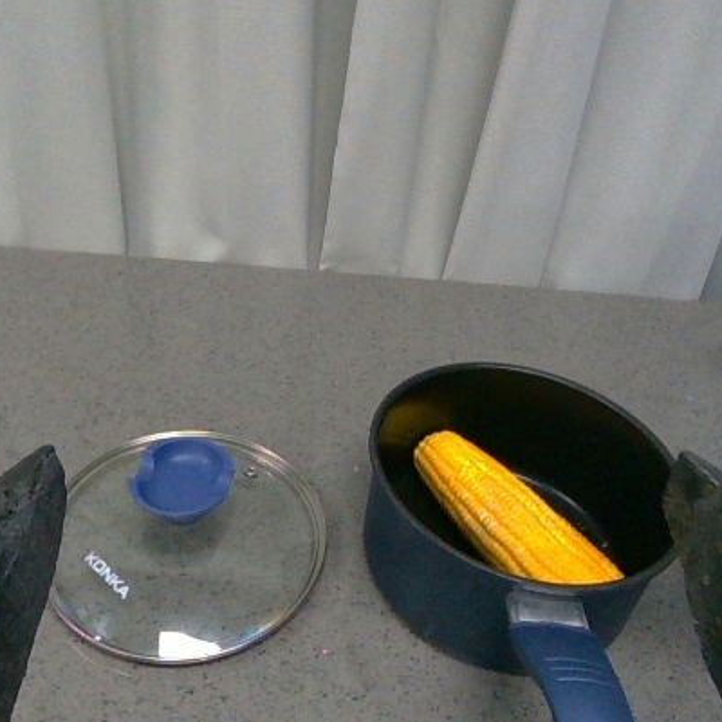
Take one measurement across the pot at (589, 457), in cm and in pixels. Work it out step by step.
Physical size ≈ 14.5 cm
Opposite edges: (366, 537), (649, 579)
Apparent size = √((649 - 366)² + (579 - 537)²) = 286 px
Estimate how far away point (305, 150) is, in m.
0.658
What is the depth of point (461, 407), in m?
0.465
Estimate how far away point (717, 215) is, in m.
0.684
